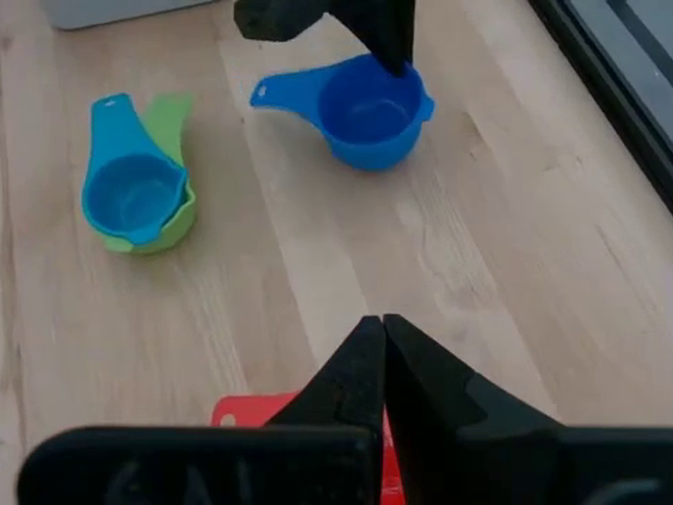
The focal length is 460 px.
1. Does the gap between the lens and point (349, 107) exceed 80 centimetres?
nope
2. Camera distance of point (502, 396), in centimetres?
6.6 centimetres
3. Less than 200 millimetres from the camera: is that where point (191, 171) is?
nope
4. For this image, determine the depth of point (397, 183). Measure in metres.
0.357 metres
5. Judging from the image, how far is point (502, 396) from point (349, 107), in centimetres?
32.0 centimetres
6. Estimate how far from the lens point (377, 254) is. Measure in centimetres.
33.3 centimetres
